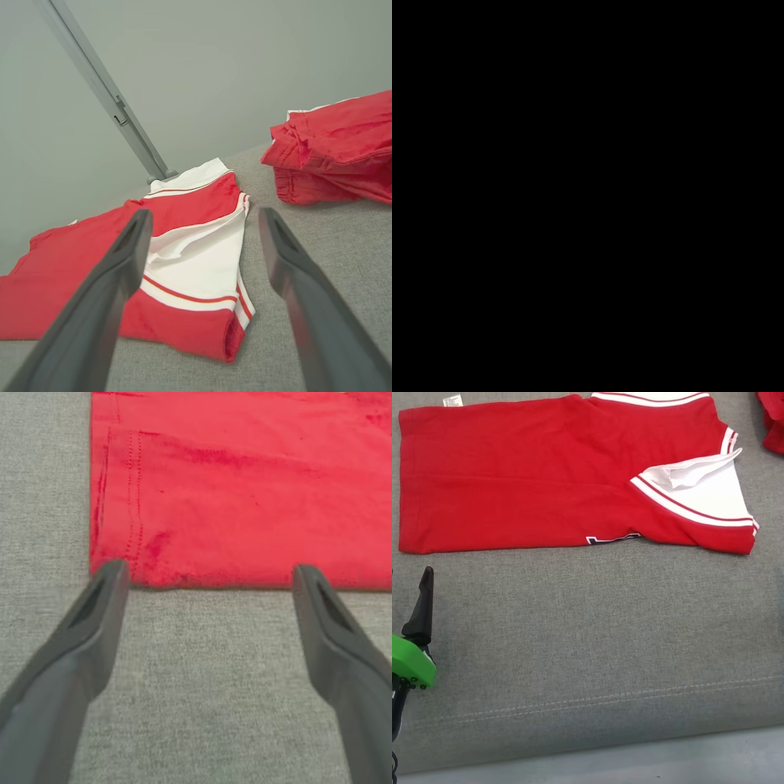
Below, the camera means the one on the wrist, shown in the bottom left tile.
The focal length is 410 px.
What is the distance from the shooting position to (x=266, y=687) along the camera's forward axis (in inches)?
6.34

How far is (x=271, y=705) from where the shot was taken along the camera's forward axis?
0.157 metres

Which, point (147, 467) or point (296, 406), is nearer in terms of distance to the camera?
point (147, 467)

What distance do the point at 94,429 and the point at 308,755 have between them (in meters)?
0.202

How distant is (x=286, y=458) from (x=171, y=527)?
0.091 meters

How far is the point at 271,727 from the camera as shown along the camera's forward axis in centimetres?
15.3

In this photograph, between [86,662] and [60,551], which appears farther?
[60,551]

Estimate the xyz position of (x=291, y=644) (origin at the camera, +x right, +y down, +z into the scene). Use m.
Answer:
(0.040, 0.023, 0.173)

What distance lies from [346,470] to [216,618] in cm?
13.1

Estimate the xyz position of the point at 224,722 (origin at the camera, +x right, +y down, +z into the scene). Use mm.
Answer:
(10, 48, 151)

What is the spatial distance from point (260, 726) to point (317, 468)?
0.153 m

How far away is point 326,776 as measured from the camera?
147 mm

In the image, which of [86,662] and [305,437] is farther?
[305,437]

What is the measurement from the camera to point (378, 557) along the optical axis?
0.197 m

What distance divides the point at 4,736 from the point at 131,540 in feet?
0.384

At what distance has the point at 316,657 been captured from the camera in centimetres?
8.3

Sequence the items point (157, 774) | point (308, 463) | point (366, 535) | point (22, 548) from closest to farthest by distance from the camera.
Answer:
point (157, 774), point (22, 548), point (366, 535), point (308, 463)

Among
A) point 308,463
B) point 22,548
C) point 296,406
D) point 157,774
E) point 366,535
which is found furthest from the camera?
point 296,406

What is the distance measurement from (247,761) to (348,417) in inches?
10.59

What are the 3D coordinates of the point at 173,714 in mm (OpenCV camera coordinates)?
(-8, 45, 149)

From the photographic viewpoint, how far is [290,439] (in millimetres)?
265

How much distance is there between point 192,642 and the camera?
166 mm

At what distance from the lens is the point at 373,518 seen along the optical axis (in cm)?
21.7
